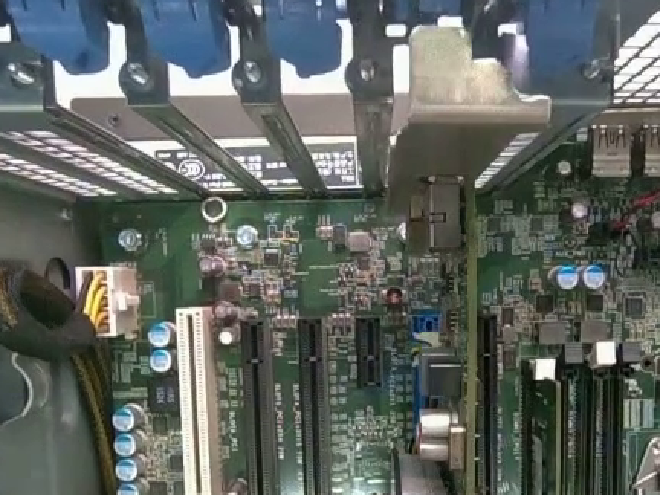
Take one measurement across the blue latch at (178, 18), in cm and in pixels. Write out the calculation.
Actual size ≈ 1.2 cm
Opposite edges: (143, 26), (221, 10)
Size in pixels = √((221 - 143)² + (26 - 10)²) = 80 px
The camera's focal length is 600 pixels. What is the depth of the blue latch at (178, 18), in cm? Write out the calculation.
Distance from the camera = focal length × actual size / size in pixels = 600 × 1.2 / 80 = 9.0 cm
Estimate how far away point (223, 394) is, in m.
0.22
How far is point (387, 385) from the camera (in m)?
0.22
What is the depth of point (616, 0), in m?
0.11
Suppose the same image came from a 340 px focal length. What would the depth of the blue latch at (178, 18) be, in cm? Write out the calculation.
Distance from the camera = focal length × actual size / size in pixels = 340 × 1.2 / 80 = 5.1 cm
